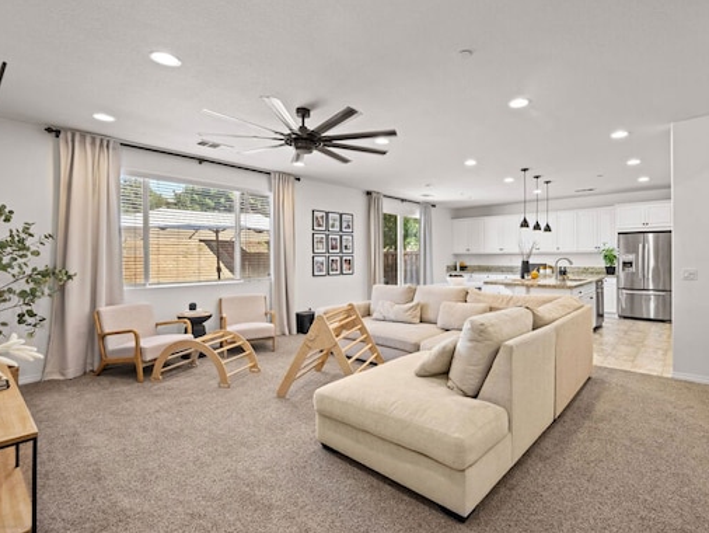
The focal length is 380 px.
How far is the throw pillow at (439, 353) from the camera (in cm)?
241.2
